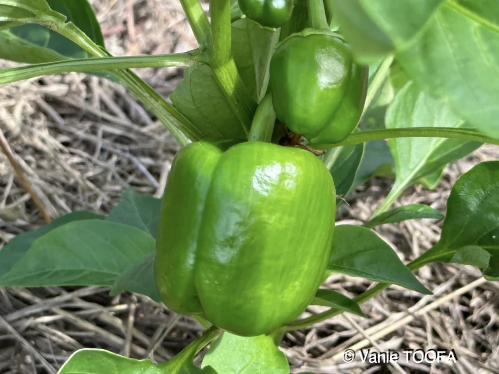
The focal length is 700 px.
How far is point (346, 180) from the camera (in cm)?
41.9
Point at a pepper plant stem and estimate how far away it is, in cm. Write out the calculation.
Position in the image: (137, 89)
Edge pixels: (48, 19), (195, 139)
Span in the image = √((195 - 48)² + (139 - 19)²) = 190 px
Real span ≈ 9.8 cm
Distance from the camera = focal length · real span / span in the image = 700 · 9.8 / 190 = 36.1 cm
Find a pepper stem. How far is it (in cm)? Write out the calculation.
Position in the image: (263, 121)
Edge pixels: (258, 141), (269, 94)
Span in the image = √((269 - 258)² + (141 - 94)²) = 48 px
Real span ≈ 2.3 cm
Distance from the camera = focal length · real span / span in the image = 700 · 2.3 / 48 = 33.5 cm
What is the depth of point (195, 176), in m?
0.318
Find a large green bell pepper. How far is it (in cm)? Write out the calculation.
Position in the image: (244, 234)
Edge pixels: (211, 321), (278, 146)
Span in the image = √((278 - 211)² + (321 - 146)²) = 187 px
Real span ≈ 8.6 cm
Distance from the camera = focal length · real span / span in the image = 700 · 8.6 / 187 = 32.2 cm
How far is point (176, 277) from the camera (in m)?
0.327
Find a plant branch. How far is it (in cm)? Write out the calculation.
Position in the image: (356, 300)
Edge pixels: (285, 330), (427, 263)
Span in the image = √((427 - 285)² + (330 - 263)²) = 157 px
Real span ≈ 9.5 cm
Distance from the camera = focal length · real span / span in the image = 700 · 9.5 / 157 = 42.4 cm
